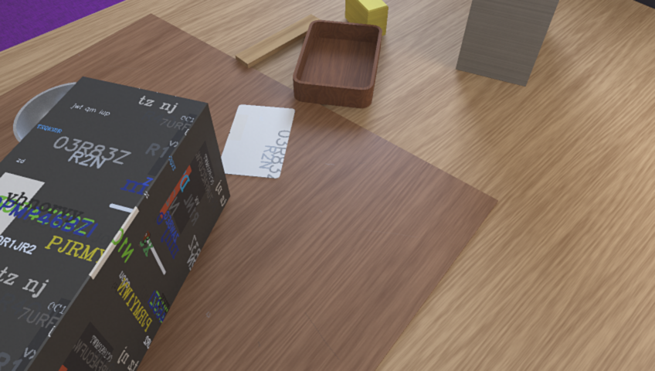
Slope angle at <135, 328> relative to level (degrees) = 90
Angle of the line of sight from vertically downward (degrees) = 39
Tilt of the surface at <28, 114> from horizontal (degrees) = 84
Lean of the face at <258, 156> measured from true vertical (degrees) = 90
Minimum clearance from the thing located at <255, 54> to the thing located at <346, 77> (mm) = 11
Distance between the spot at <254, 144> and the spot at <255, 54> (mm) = 124
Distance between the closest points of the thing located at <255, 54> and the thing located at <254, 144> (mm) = 56
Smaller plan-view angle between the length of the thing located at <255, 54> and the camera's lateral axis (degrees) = 45
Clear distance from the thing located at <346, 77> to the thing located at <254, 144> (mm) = 13
